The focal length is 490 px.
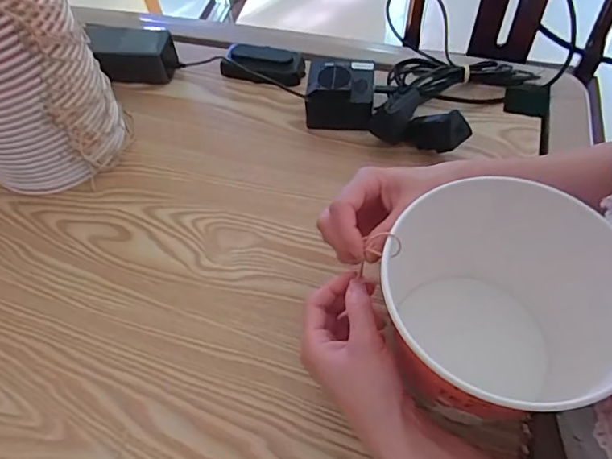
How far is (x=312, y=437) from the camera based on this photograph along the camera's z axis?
39.9 centimetres

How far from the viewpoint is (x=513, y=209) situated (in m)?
0.414

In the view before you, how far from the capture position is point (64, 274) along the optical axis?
0.488 metres

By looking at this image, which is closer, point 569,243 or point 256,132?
point 569,243

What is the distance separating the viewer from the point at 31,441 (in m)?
0.402

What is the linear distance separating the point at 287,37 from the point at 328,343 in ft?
1.614

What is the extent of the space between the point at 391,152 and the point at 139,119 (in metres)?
0.315

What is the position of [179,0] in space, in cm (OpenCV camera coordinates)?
(-63.4, -114.4, 241.4)

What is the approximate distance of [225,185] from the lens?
1.781 ft

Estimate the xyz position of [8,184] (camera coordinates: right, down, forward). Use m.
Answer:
(-0.338, -0.052, 0.541)

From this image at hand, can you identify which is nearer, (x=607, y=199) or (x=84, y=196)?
(x=607, y=199)

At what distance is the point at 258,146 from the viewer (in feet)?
1.885

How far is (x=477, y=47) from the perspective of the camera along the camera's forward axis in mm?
1149

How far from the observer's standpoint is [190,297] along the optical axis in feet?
1.538

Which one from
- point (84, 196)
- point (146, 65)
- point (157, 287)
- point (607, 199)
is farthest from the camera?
point (146, 65)

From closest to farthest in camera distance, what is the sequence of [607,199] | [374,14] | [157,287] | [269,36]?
[607,199], [157,287], [269,36], [374,14]

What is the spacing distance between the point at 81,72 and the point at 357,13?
71.12 inches

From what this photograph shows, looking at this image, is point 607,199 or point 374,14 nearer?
point 607,199

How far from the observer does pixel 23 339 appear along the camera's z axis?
0.451 meters

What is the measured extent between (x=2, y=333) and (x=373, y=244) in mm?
364

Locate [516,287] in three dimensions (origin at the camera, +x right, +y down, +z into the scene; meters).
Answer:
(0.177, 0.049, 0.419)

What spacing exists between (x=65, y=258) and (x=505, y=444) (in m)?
0.446

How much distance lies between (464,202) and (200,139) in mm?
319
